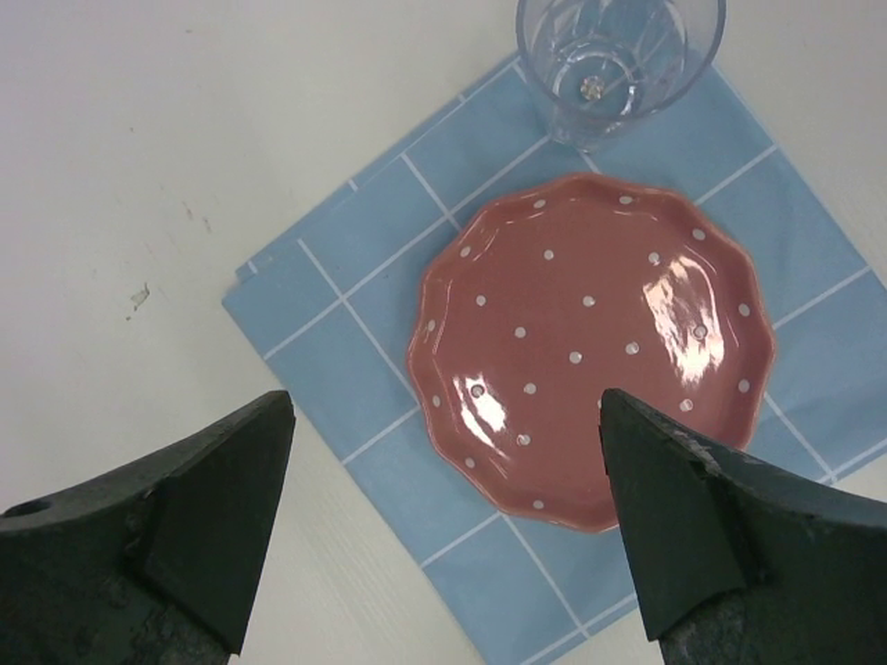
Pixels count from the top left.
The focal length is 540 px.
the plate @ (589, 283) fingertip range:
18.1 centimetres
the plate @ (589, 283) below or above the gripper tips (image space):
above
